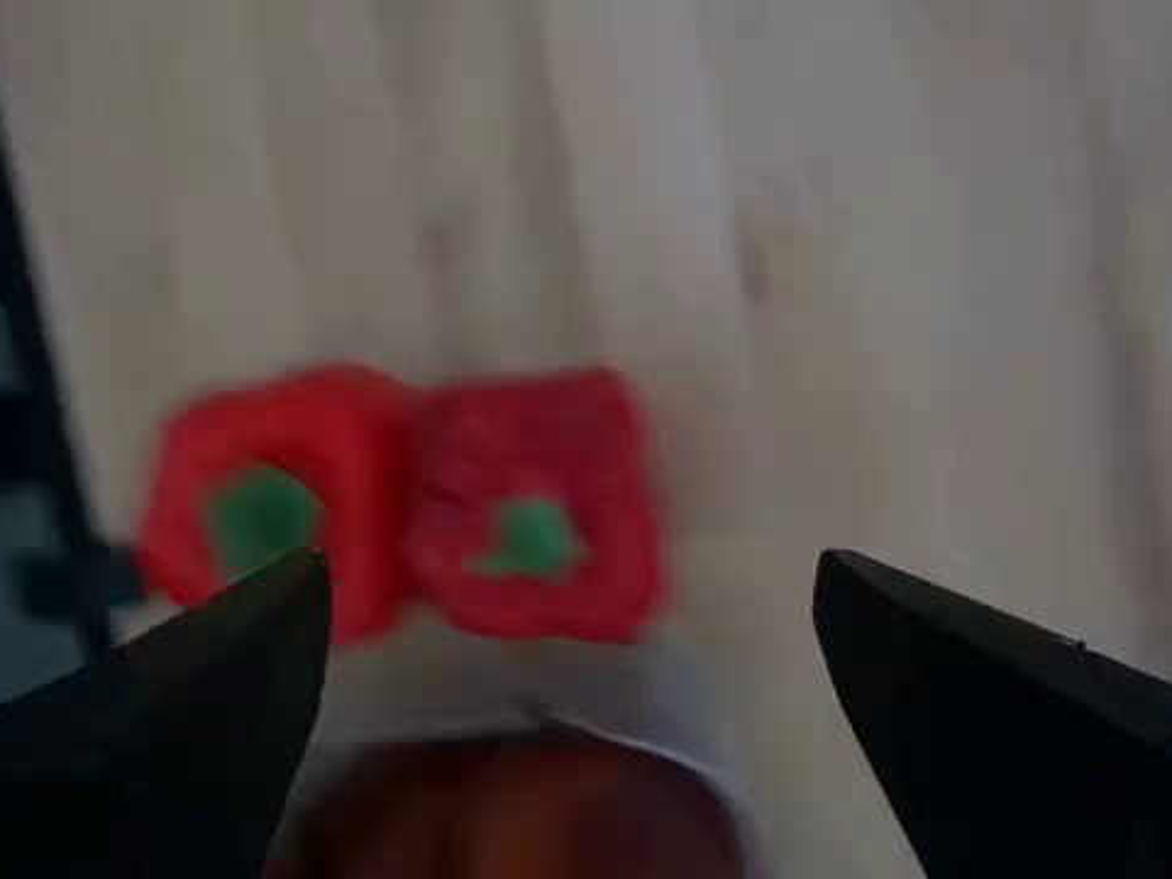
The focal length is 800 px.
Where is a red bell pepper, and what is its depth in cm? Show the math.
Pixel: (535, 516)
Edges: (514, 383), (544, 635)
Size in pixels = √((544 − 514)² + (635 − 383)²) = 254 px
Physical size ≈ 5.8 cm
Distance from the camera = focal length × physical size ÷ size in pixels = 800 × 5.8 ÷ 254 = 18.3 cm
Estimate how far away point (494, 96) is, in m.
0.238
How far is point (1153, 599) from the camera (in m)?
0.207
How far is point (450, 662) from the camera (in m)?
0.263
